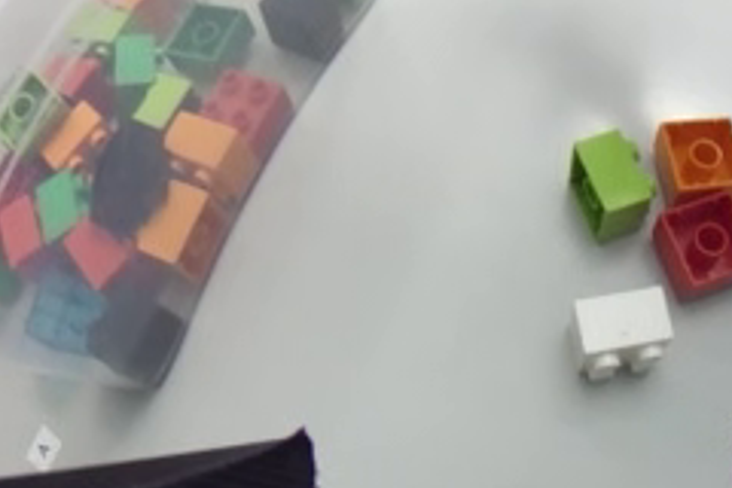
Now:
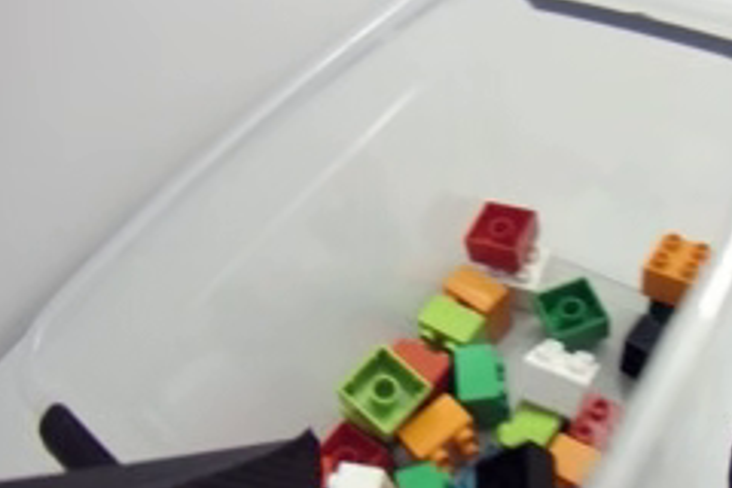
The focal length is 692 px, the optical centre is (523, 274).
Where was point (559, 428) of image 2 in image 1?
[181, 105]
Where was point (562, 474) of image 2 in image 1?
[185, 156]
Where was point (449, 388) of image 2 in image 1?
[87, 92]
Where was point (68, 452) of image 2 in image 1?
out of view
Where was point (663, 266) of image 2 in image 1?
out of view
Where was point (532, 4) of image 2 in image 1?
out of view
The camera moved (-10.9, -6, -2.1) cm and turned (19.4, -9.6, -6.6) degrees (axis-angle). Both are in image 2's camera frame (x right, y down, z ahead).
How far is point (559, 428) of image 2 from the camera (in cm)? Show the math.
Same point in image 1: (181, 105)
Lens distortion: too large to triangulate
Estimated depth ≈ 31.9 cm
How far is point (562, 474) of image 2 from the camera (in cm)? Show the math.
Same point in image 1: (185, 156)
Lens distortion: too large to triangulate
Estimated depth ≈ 29.2 cm
